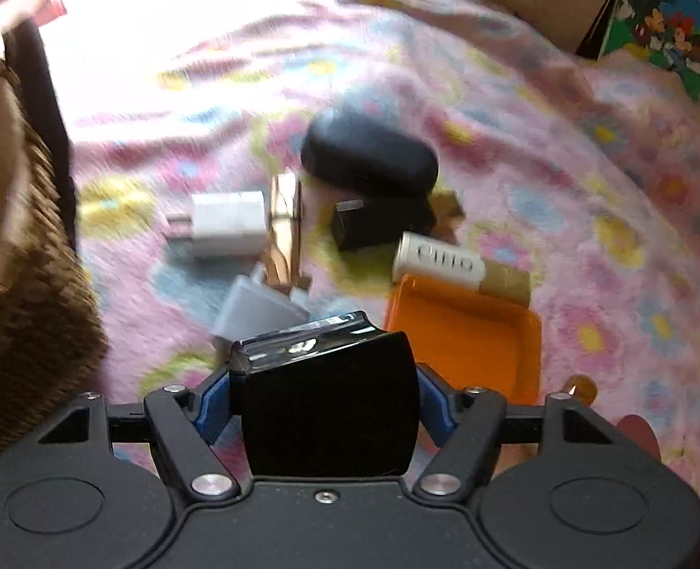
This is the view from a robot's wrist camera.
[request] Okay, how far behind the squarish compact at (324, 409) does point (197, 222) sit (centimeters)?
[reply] 7.2 centimetres
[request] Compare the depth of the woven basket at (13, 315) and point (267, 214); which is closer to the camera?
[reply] the woven basket at (13, 315)
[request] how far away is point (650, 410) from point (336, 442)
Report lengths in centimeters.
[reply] 24.4 centimetres
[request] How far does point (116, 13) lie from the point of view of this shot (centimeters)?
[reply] 35.3 centimetres
